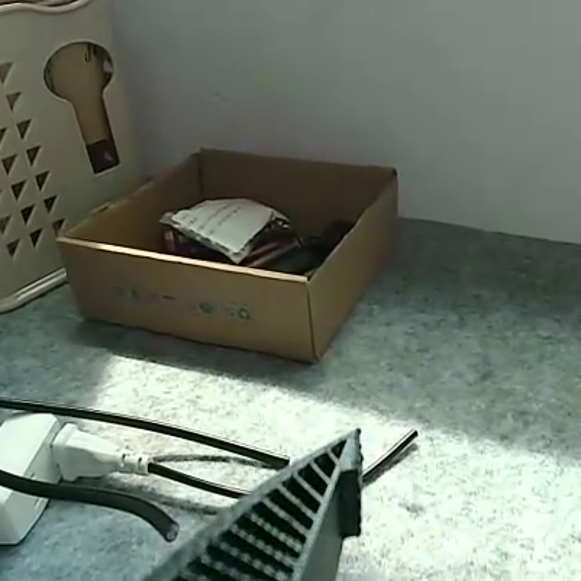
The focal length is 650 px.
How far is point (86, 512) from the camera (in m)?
0.27
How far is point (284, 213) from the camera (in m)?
0.46
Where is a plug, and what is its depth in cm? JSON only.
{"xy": [0, 515], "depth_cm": 24.7}
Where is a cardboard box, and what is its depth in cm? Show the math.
Pixel: (128, 283)
Edges: (64, 236), (380, 268)
Apparent span = √((380 − 64)² + (268 − 236)²) = 318 px
Physical span ≈ 18.0 cm
Depth = focal length × physical span / apparent span = 650 × 18.0 / 318 = 36.8 cm
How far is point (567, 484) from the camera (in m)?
0.27
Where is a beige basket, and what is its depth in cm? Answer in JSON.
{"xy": [12, 180], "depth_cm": 37.6}
